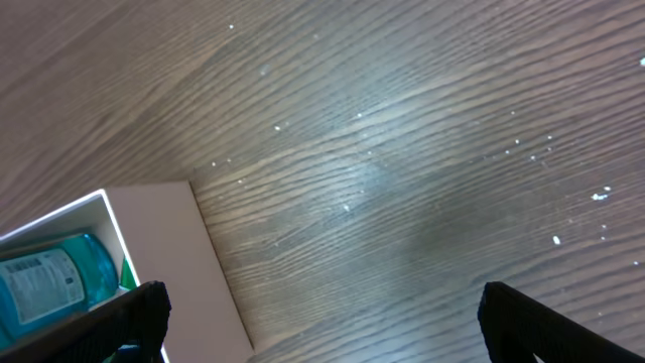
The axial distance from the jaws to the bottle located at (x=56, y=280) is 16 cm.
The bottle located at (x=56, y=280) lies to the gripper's left.
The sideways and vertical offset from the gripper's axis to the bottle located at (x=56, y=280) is 25 cm to the left and 14 cm down.
